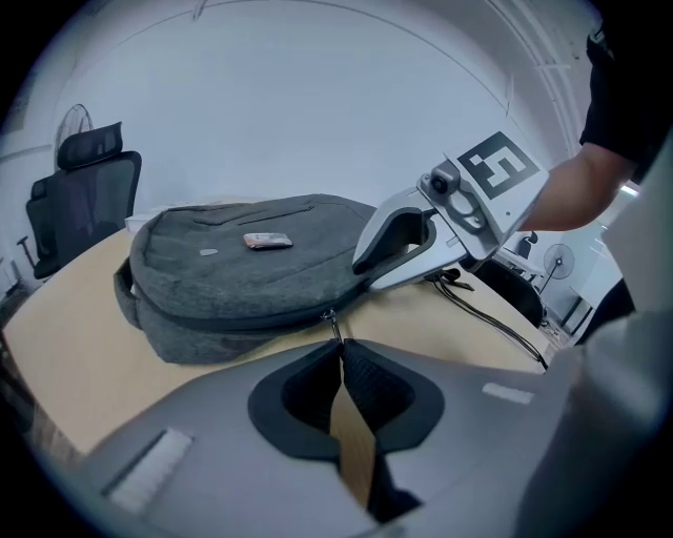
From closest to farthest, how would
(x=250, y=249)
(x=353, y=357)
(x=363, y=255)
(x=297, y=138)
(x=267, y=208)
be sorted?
1. (x=353, y=357)
2. (x=363, y=255)
3. (x=250, y=249)
4. (x=267, y=208)
5. (x=297, y=138)

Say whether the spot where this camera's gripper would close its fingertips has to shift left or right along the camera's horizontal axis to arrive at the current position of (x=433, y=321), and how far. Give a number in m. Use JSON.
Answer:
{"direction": "right", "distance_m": 0.123}

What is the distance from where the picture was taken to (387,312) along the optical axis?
191 mm

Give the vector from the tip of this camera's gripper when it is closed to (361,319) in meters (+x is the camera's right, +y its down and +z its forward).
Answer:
(0.020, 0.007, 0.063)

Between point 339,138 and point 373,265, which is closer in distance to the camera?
point 373,265

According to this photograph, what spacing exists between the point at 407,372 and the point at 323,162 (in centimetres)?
92.1

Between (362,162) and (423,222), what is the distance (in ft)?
2.727

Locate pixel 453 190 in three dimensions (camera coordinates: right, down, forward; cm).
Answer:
(10.1, -6.6, 11.2)

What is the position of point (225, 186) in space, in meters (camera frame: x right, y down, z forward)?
(-0.602, -0.435, 0.703)

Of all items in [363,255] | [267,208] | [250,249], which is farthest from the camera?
[267,208]

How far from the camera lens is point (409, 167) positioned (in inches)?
32.85

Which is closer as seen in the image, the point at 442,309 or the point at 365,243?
the point at 365,243

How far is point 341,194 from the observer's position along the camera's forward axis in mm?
857

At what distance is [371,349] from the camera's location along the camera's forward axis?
8.9 centimetres

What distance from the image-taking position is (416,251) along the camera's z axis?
5.32 inches

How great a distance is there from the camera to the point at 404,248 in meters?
0.187

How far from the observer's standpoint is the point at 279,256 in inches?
7.93

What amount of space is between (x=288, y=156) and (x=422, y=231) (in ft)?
2.734

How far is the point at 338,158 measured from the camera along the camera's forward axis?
75.3 centimetres

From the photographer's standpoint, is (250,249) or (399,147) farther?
(399,147)

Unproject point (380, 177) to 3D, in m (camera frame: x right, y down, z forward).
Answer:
(0.253, -0.525, 0.841)

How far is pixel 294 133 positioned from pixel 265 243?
2.564 ft

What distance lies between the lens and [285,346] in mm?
128

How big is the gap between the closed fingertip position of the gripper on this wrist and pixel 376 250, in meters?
0.095

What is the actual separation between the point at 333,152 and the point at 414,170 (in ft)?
1.695

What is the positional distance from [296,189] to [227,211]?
24.28 inches

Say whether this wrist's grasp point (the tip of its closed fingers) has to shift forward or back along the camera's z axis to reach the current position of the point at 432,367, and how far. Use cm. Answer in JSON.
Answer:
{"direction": "back", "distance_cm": 4.8}
